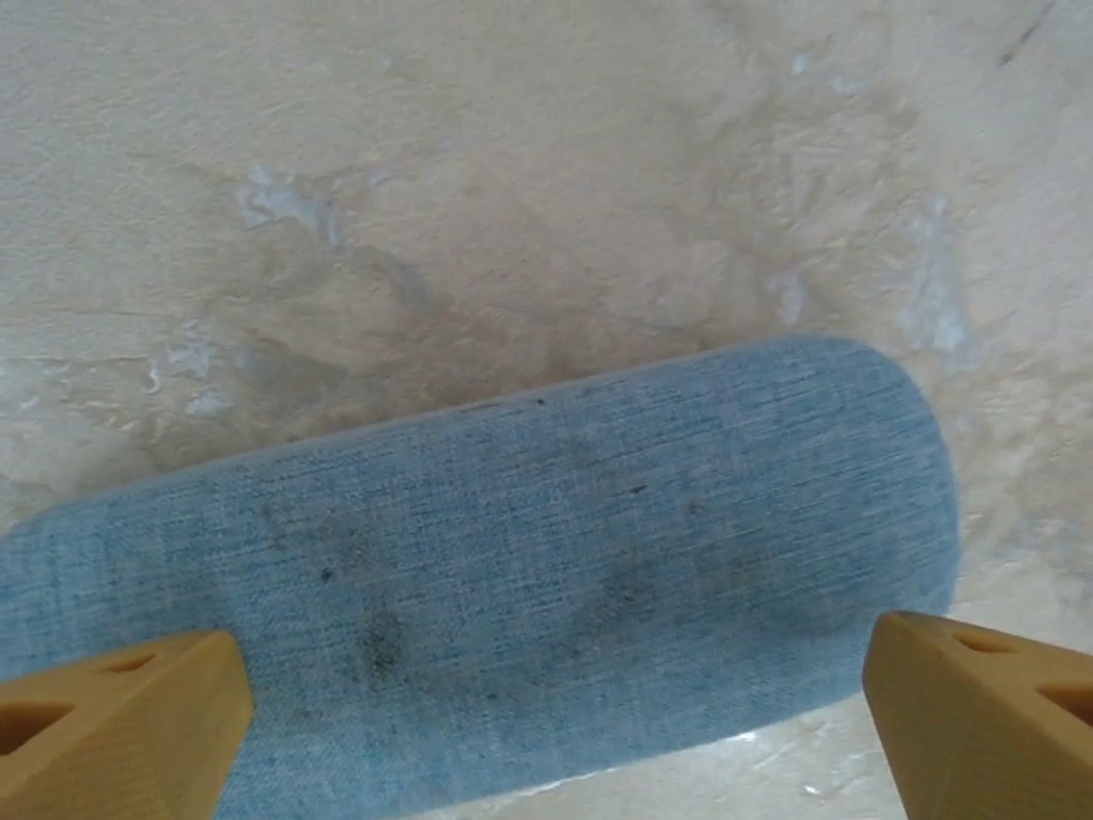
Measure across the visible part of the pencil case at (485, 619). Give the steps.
Physical size ≈ 5.8 cm
Opposite edges: (440, 414), (522, 786)
Apparent size = √((522 − 440)² + (786 − 414)²) = 381 px
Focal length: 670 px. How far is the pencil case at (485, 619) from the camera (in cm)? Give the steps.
Depth = focal length × physical size / apparent size = 670 × 5.8 / 381 = 10.2 cm
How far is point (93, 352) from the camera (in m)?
0.113
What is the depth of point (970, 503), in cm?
13.9
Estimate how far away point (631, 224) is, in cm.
12.0
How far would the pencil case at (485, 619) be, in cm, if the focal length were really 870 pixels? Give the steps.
Depth = focal length × physical size / apparent size = 870 × 5.8 / 381 = 13.2 cm
